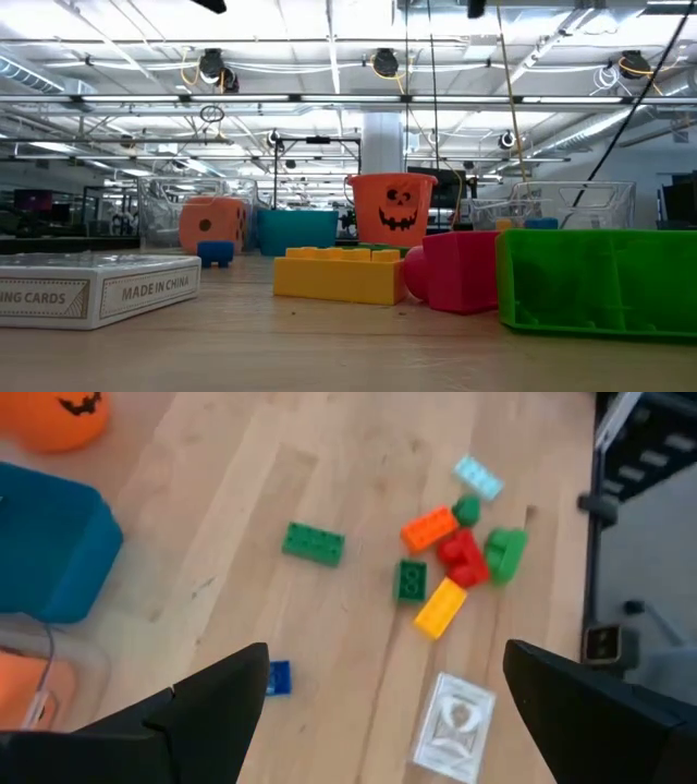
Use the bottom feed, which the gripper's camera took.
Fingertip proximity: the green brick located at (x=314, y=542) or the small blue brick located at (x=279, y=677)?
A) the small blue brick
B) the green brick
A) the small blue brick
